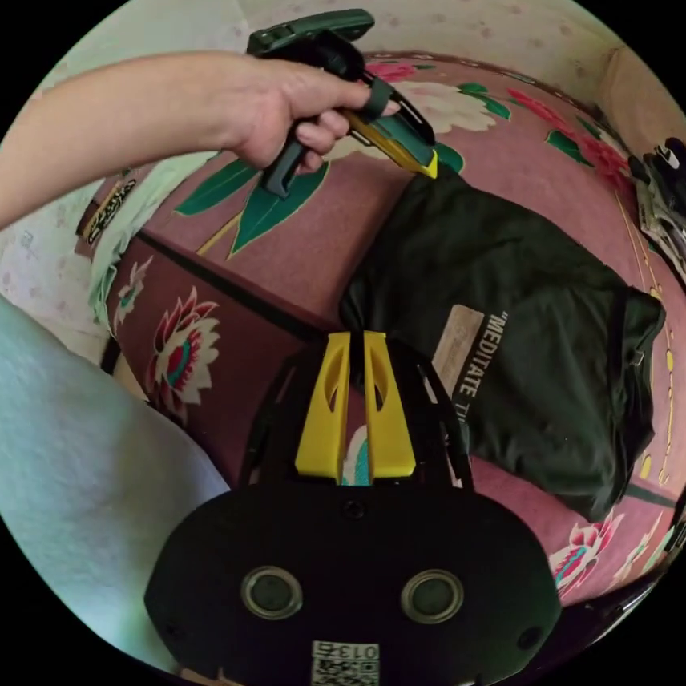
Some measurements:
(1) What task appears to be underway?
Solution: Handling or folding a dark garment
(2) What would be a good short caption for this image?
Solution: Two grippers handling dark fabric
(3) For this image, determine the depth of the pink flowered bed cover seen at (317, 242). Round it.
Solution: 31 centimetres
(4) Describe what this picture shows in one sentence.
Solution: A fisheye view shows a hand holding a black and yellow gripper over a dark piece of fabric with printed lettering, lying on a pink flowered cover, with another yellow-jawed gripper in the foreground.
